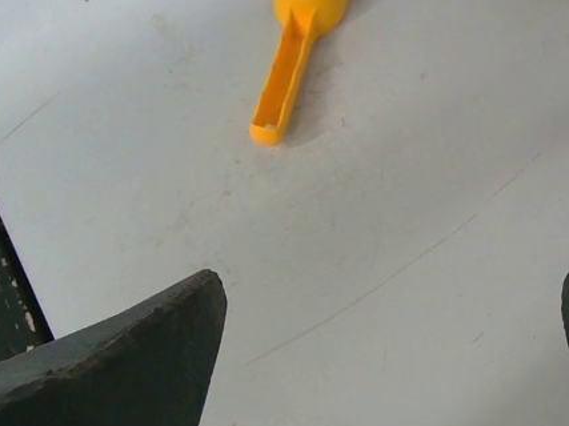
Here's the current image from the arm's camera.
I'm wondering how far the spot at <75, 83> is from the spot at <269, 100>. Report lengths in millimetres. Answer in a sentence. I'd say 158 mm.
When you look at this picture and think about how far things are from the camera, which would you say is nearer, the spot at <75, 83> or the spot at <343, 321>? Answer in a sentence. The spot at <343, 321> is closer.
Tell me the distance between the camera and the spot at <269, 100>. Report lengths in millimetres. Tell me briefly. Roughly 425 mm.
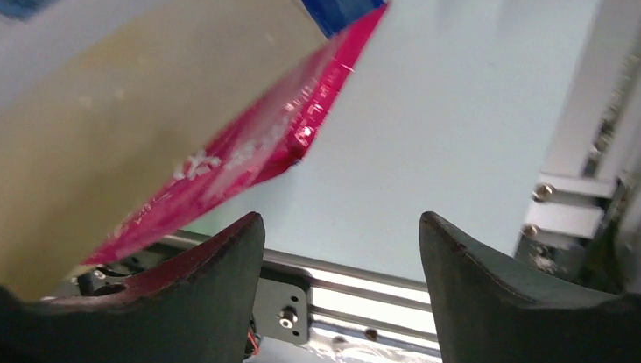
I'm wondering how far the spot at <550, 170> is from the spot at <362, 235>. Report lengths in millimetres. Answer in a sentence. I'd say 121 mm.
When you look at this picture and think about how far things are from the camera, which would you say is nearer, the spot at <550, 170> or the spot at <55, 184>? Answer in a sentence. The spot at <55, 184> is closer.
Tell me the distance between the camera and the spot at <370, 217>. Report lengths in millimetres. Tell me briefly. Roughly 244 mm.
